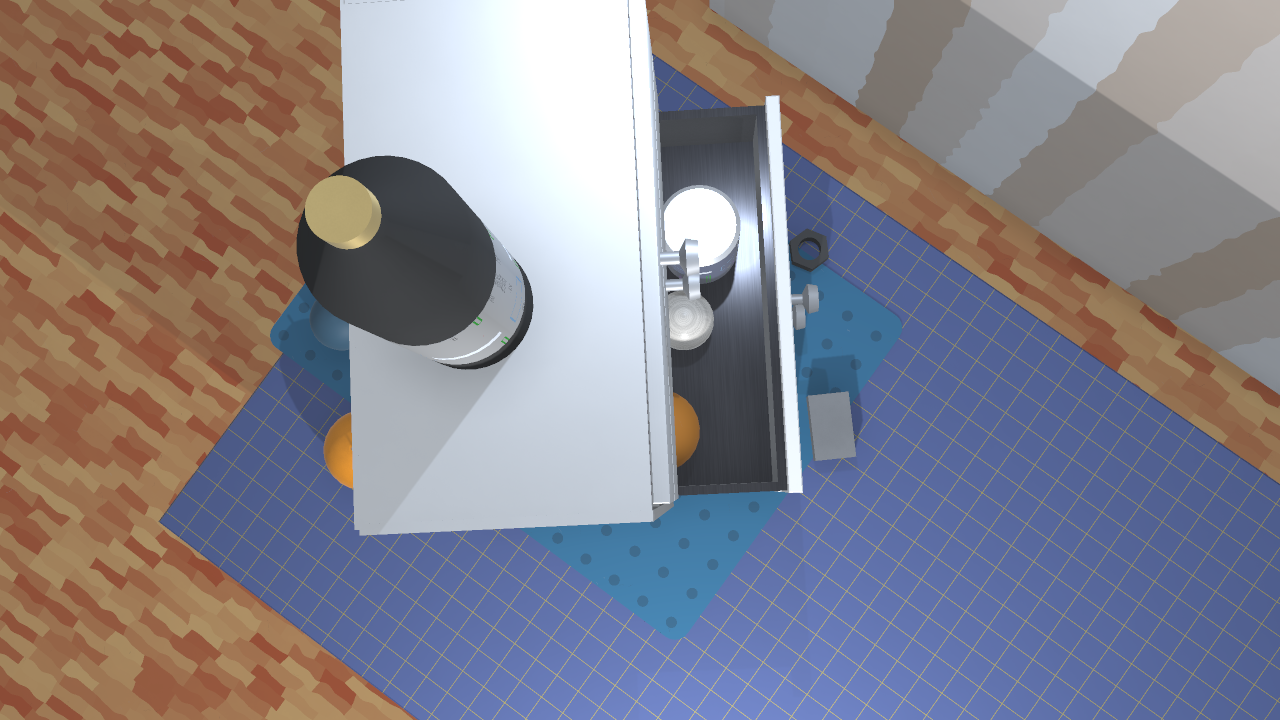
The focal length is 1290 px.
camera distance difference the block at <831, 426> vs the can at <705, 225> - 0.2 m
camera distance difference the nut at <818, 241> vs the bottle at <412, 263> - 0.8 m
camera distance difference point <90, 310> vs point <468, 66> - 1.3 m
camera distance difference point <602, 575> vs point <592, 346> - 0.5 m
depth of point <589, 135> - 0.9 m
